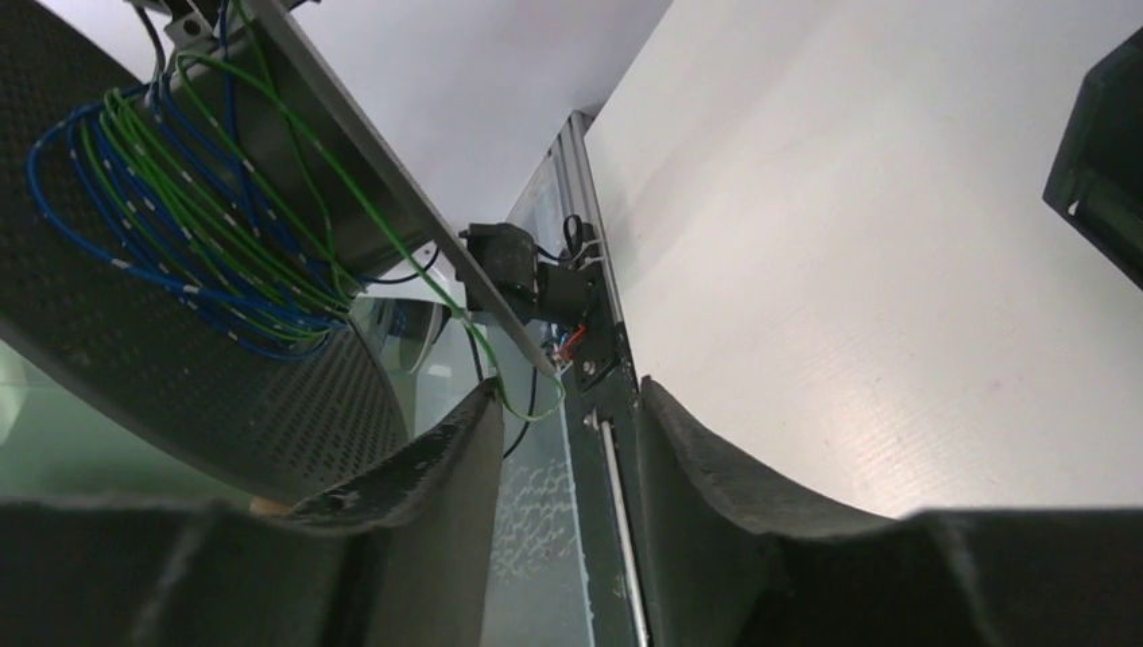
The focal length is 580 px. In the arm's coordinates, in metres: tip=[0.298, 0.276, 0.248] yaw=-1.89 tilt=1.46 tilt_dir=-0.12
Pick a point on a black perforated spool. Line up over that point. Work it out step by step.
Black perforated spool: pixel (279, 425)
Where the gripper would land: (570, 389)
Offset right in the picture ≈ -0.041 m
Offset up in the picture ≈ -0.008 m
Picture right, in the arm's axes = (cos(yaw), sin(yaw)) = (cos(-1.89), sin(-1.89)) = (-0.314, -0.949)
Picture up, in the arm's axes = (-sin(yaw), cos(yaw)) = (0.949, -0.314)
Move = offset right · picture right + offset up · picture up = -0.041 · (-0.314, -0.949) + (-0.008) · (0.949, -0.314) = (0.005, 0.041) m
Goal = tip + move = (0.298, 0.276) + (0.005, 0.041) = (0.303, 0.317) m
Length of the move = √(0.005² + 0.041²) = 0.041 m
Lined up before moving (within 0.02 m)? 0.041 ≥ 0.02, so no
